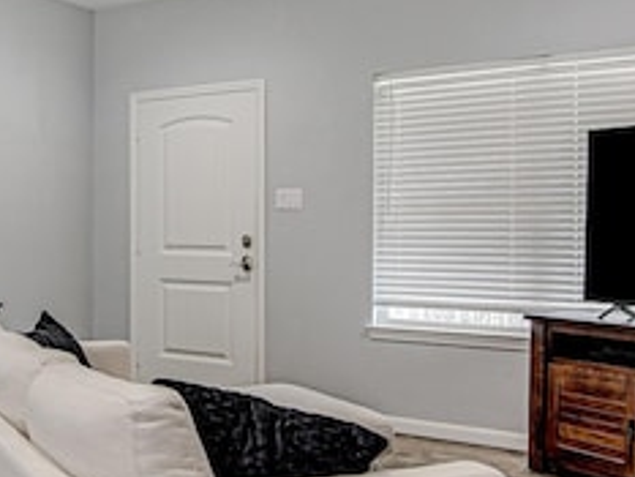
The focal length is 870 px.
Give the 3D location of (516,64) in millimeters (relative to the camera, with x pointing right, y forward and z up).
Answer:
(992, 4939, 925)

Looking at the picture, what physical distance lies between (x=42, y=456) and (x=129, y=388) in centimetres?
26

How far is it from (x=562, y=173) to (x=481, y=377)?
115 cm

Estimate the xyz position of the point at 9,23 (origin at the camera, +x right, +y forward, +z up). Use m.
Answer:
(-1.95, 5.23, 1.38)

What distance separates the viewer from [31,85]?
5.45 meters

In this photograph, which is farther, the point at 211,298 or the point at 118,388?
the point at 211,298

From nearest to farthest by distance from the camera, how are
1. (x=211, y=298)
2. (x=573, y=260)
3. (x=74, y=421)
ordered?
(x=74, y=421)
(x=573, y=260)
(x=211, y=298)

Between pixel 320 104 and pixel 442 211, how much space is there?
95cm

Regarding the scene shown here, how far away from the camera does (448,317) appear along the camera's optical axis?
5.16m

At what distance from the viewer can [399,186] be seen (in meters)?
5.23

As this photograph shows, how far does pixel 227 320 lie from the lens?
5.68 meters

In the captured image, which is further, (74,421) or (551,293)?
(551,293)

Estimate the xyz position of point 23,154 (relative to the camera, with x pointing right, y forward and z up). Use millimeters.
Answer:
(-1906, 5392, 550)

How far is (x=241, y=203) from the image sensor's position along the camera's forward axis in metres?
5.61

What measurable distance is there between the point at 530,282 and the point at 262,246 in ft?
5.04

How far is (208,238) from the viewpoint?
225 inches

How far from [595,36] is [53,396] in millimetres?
3744

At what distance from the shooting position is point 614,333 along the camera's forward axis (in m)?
4.27

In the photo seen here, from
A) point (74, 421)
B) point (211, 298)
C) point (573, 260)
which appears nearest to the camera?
point (74, 421)

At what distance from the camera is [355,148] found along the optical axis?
5.29 metres

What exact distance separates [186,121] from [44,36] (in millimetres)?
1119

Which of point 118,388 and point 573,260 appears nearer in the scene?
point 118,388

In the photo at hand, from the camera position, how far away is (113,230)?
603 cm
